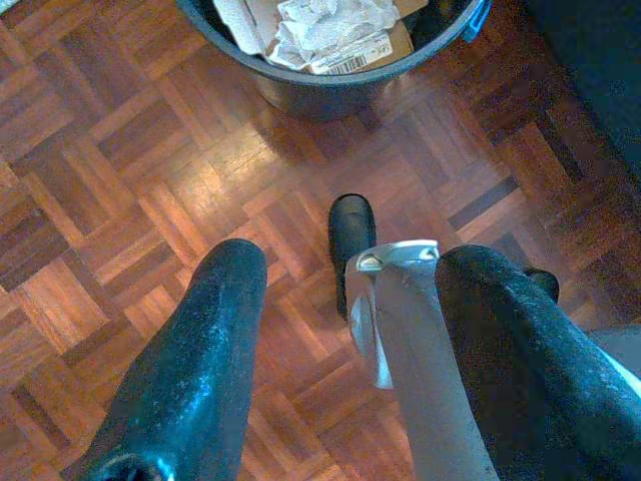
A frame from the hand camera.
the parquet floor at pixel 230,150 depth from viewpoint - 634mm
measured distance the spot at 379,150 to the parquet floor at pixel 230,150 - 232mm
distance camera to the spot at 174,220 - 638mm
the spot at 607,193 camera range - 649mm
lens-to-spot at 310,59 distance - 444mm
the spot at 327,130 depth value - 630mm
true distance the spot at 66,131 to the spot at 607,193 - 865mm
